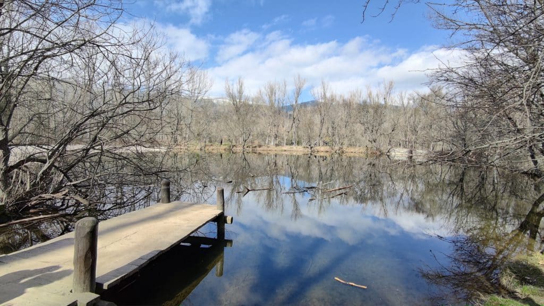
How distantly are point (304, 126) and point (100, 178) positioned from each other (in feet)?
126

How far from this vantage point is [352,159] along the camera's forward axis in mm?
33219

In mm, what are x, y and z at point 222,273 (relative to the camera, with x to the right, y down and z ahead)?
(-1018, 2467, 5914)

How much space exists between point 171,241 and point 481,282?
19.6ft

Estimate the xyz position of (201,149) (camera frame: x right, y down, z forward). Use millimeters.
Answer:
(-9903, -556, 40281)

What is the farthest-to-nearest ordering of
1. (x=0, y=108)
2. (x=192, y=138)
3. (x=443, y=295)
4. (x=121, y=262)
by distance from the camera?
(x=192, y=138)
(x=0, y=108)
(x=443, y=295)
(x=121, y=262)

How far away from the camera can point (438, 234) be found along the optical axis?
29.8 feet

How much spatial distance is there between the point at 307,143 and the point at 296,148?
9.38ft

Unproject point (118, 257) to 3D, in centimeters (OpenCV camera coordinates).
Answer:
(-224, 153, 420)

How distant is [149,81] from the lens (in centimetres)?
865

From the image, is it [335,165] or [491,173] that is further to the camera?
[335,165]

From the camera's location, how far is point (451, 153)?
474 centimetres

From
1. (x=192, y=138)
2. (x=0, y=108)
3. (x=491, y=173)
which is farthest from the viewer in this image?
(x=192, y=138)

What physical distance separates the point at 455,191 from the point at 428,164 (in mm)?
13333

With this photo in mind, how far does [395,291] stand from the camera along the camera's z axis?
541 cm

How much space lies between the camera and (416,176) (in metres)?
22.5

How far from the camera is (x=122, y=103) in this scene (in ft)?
25.4

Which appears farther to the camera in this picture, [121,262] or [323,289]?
[323,289]

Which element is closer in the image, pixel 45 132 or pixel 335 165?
pixel 45 132

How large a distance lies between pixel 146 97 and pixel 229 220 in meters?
4.89

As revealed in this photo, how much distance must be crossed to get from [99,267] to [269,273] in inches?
130

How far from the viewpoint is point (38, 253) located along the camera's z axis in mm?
4102

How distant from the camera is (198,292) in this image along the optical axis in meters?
5.12
